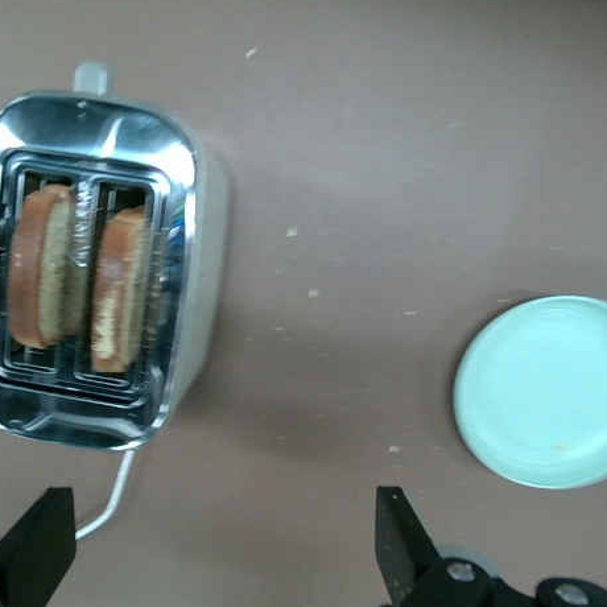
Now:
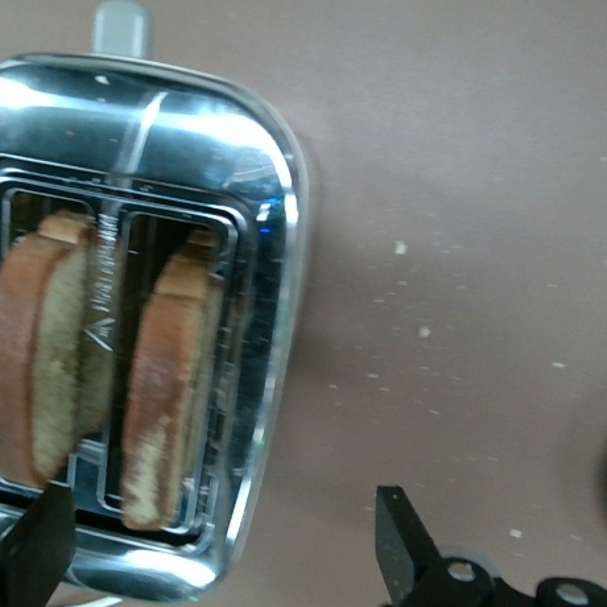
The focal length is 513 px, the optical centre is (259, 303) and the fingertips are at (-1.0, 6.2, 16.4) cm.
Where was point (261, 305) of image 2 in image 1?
[178, 233]
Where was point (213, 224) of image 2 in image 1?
[146, 187]
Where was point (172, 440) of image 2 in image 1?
[123, 295]
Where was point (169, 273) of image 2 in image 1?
[120, 214]
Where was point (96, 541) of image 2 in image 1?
[72, 404]
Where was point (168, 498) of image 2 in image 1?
[121, 337]
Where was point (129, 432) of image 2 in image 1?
[97, 294]
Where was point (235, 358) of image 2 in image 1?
[163, 269]
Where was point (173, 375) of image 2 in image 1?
[122, 258]
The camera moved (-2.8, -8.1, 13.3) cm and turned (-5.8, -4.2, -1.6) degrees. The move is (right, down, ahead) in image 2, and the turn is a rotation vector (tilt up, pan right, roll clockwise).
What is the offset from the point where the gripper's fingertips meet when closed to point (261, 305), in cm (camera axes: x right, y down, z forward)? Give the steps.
Match in image 1: (178, 233)
Lens distortion: small
With the camera's turn undone = (178, 233) rotated by (5.8, 4.2, 1.6) degrees = (218, 178)
Parallax in y = 178 − 305 = -127 px
Pixels from centre = 178 − 303 = -125 px
Depth = (focal length × move down − pixels from centre × move ahead) ÷ parallax = (513 × (-8.1) − (-125) × 13.3) ÷ (-127) = (-4155.3 − (-1662.5)) ÷ (-127) = -2492.8 ÷ (-127) = 19.6 cm
Right of the camera = (x − centre x) × depth ÷ focal length = (261 − 259) × 19.6 ÷ 513 = 0.1 cm
Down from the camera = (y − centre y) × depth ÷ focal length = (305 − 303) × 19.6 ÷ 513 = 0.1 cm
From the fingertips = (right, down, depth) − fingertips = (0.1, 0.1, 19.6) − (-1.0, 6.2, 16.4) = (1.1, -6.1, 3.2) cm
If I closed now, would that point be between the fingertips? no
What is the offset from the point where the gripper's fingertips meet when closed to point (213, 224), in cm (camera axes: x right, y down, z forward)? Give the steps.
Match in image 1: (146, 187)
Lens distortion: small
With the camera's turn undone = (146, 187) rotated by (5.8, 4.2, 1.6) degrees = (186, 130)
Parallax in y = 130 − 224 = -94 px
Pixels from centre = 130 − 303 = -173 px
Depth = (focal length × move down − pixels from centre × move ahead) ÷ parallax = (513 × (-8.1) − (-173) × 13.3) ÷ (-94) = (-4155.3 − (-2300.9)) ÷ (-94) = -1854.4 ÷ (-94) = 19.7 cm
Right of the camera = (x − centre x) × depth ÷ focal length = (213 − 259) × 19.7 ÷ 513 = -1.8 cm
Down from the camera = (y − centre y) × depth ÷ focal length = (224 − 303) × 19.7 ÷ 513 = -3.0 cm
From the fingertips = (right, down, depth) − fingertips = (-1.8, -3.0, 19.7) − (-1.0, 6.2, 16.4) = (-0.8, -9.2, 3.3) cm
If I closed now, would that point be between the fingertips? no
